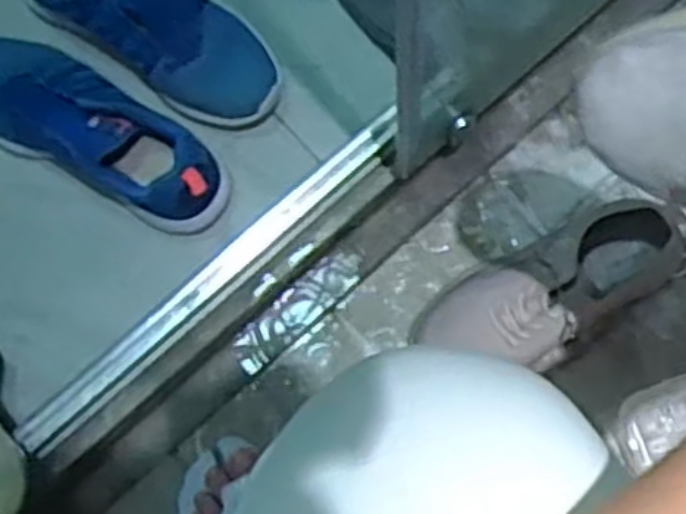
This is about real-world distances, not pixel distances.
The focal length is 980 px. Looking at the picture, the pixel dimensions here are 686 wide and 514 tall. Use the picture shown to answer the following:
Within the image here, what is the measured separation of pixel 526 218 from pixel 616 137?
17.00 inches

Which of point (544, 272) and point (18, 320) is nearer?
point (544, 272)

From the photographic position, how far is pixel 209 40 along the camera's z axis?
87.5 cm

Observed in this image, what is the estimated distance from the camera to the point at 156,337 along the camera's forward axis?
2.675 ft

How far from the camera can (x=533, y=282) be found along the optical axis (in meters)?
0.806

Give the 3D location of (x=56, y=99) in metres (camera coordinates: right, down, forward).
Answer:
(-0.242, -0.133, 0.841)

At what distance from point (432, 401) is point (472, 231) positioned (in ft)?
1.794

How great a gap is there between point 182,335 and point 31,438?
14.6cm

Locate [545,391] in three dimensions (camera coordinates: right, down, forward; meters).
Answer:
(0.077, 0.051, 0.366)

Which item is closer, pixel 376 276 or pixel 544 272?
pixel 544 272

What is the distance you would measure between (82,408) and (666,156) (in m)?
0.521

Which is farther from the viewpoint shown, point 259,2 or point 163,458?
point 259,2

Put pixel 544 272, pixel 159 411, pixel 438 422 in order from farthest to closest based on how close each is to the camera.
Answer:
pixel 159 411 → pixel 544 272 → pixel 438 422

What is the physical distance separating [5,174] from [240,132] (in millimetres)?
219

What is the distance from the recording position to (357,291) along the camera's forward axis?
89.2 cm

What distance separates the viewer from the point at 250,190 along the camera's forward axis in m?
0.884

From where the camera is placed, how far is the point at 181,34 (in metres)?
0.867

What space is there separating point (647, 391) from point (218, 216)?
40.1cm

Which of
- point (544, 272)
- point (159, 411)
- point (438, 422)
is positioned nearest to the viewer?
point (438, 422)

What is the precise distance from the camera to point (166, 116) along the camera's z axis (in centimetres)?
86.2

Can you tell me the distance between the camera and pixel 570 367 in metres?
0.837

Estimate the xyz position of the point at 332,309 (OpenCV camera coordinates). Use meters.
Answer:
(-0.009, 0.047, 0.889)

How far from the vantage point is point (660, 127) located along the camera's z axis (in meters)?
0.432
